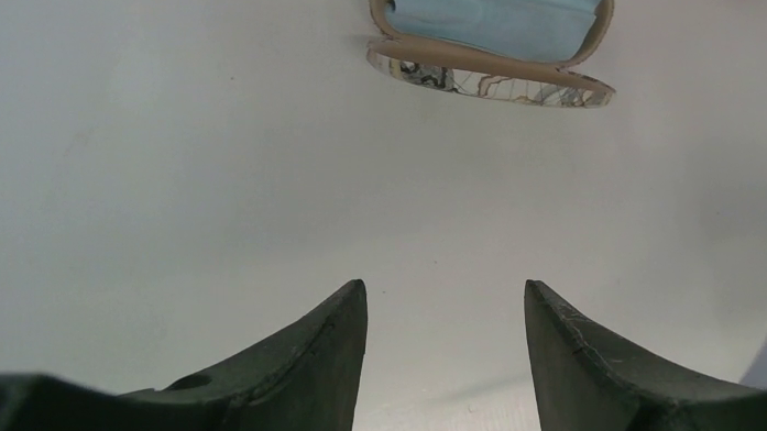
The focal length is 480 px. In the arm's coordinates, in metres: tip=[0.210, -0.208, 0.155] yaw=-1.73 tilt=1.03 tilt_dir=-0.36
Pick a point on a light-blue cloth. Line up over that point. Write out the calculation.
Light-blue cloth: at (514, 13)
Going straight down, the gripper lands at: (373, 294)
Offset right in the image ≈ 0.083 m
Offset up in the image ≈ 0.177 m
Image right, in the arm's axes = (cos(yaw), sin(yaw)) = (cos(-1.73), sin(-1.73)) = (-0.159, -0.987)
Image up, in the arm's axes = (-sin(yaw), cos(yaw)) = (0.987, -0.159)
Move = offset right · image right + offset up · image up = 0.083 · (-0.159, -0.987) + 0.177 · (0.987, -0.159) = (0.162, -0.110) m
Goal = tip + move = (0.210, -0.208) + (0.162, -0.110) = (0.372, -0.318) m
Distance to move = √(0.162² + (-0.110)²) = 0.196 m
Lined up before the move (within 0.02 m)? 0.196 ≥ 0.02, so no
